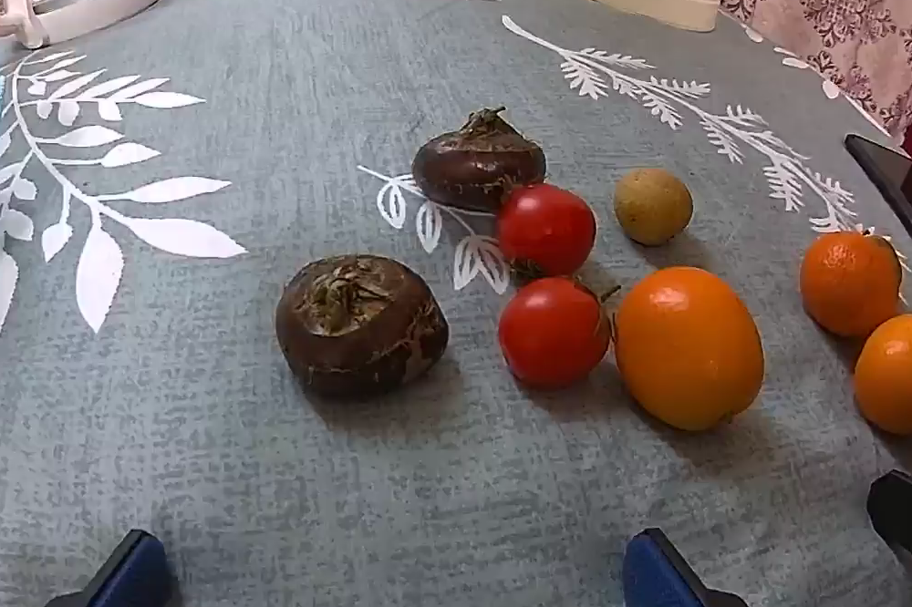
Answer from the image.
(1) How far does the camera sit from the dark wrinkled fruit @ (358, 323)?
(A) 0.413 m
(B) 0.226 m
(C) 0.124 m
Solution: (C) 0.124 m
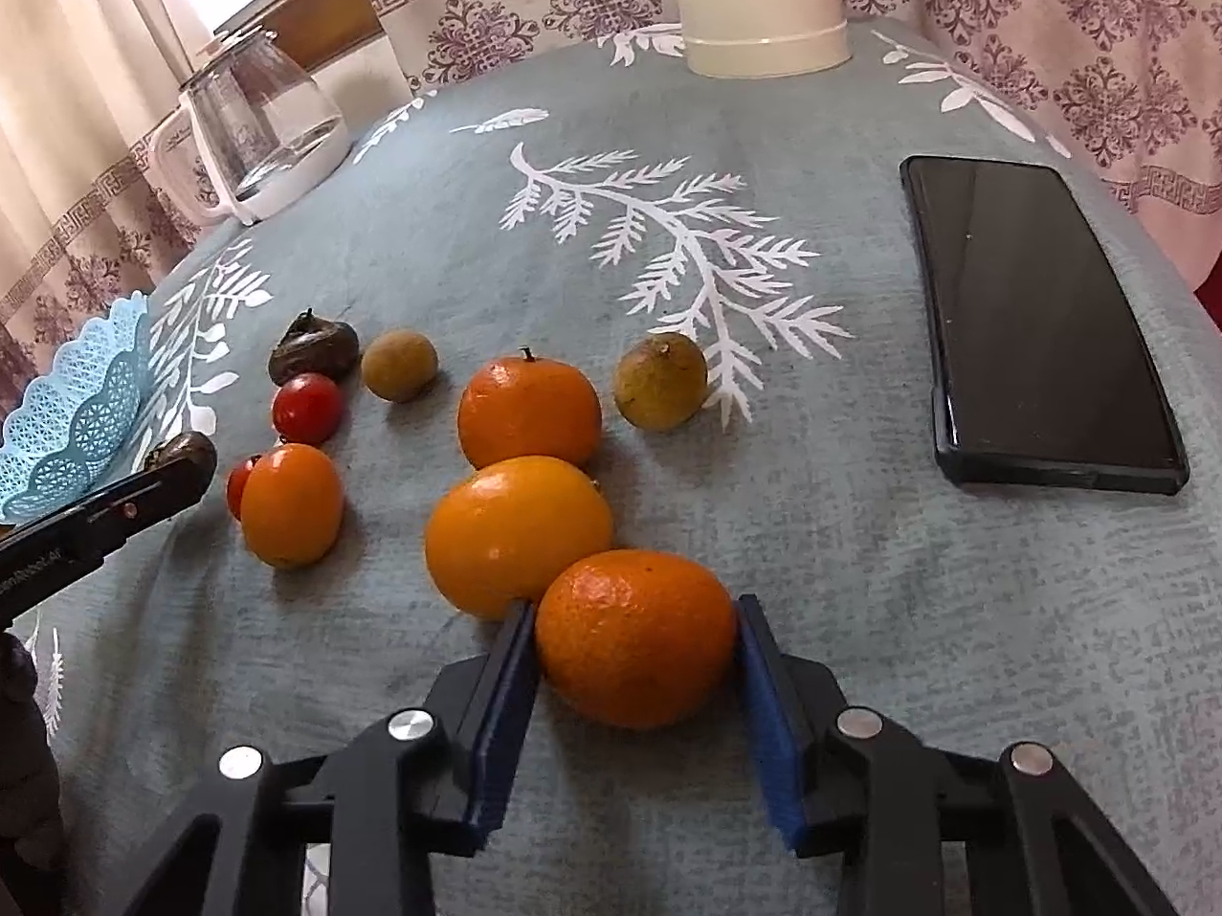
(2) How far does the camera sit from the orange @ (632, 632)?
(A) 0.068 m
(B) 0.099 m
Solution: (B) 0.099 m
